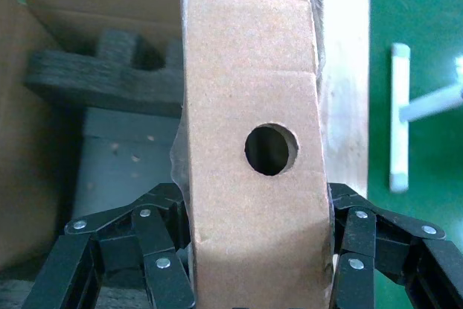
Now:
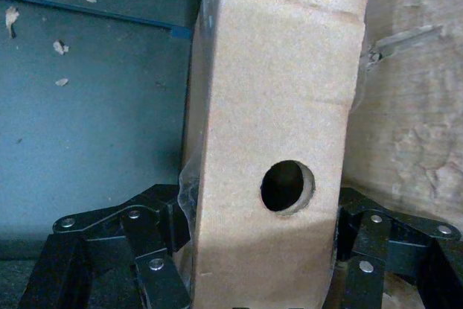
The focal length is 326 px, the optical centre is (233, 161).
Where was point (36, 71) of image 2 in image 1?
[123, 170]
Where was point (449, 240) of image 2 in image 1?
on the gripper
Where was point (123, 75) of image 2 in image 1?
[163, 172]
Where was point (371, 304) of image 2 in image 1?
on the gripper
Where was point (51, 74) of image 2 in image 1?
[129, 172]
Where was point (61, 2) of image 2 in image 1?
[137, 140]
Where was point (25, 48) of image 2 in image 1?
[119, 160]
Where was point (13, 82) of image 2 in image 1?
[112, 175]
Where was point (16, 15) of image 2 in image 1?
[117, 145]
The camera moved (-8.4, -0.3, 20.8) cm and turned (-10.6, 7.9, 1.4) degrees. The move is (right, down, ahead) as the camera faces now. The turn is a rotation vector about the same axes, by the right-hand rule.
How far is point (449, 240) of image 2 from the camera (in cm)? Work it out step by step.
Same point in image 1: it moves with the camera, so can't triangulate
Depth by eye ≈ 10.1 cm
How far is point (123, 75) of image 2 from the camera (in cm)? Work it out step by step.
Same point in image 1: (163, 172)
Lens distortion: small
Corrected for the turn = (163, 172) rotated by (10.6, -7.9, -1.4) degrees = (113, 113)
Parallax in y = 113 − 75 = 38 px
Pixels from centre = 113 − 161 = -48 px
Depth = (focal length × move down − pixels from centre × move ahead) / parallax = (326 × (-0.3) − (-48) × 20.8) / 38 = (-97.8 − (-998.4)) / 38 = 900.6 / 38 = 23.7 cm
